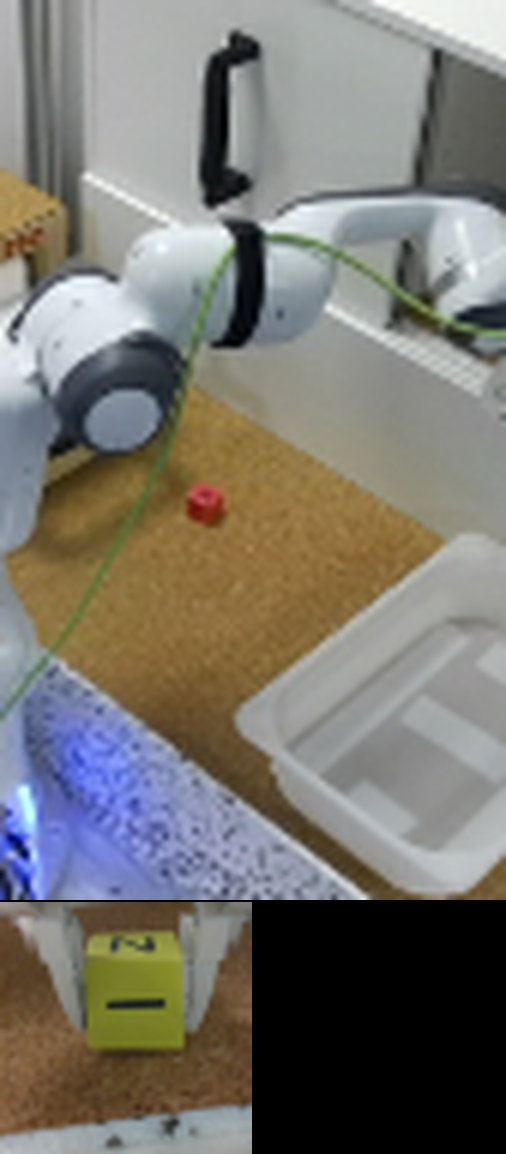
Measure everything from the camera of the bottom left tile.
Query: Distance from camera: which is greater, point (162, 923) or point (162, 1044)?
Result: point (162, 923)
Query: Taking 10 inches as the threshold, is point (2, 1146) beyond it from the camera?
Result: no
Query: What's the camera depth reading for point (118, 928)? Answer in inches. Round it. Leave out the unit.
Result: 13
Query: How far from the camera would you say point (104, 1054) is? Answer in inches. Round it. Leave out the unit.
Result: 7
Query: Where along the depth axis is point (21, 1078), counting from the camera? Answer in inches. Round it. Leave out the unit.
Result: 7
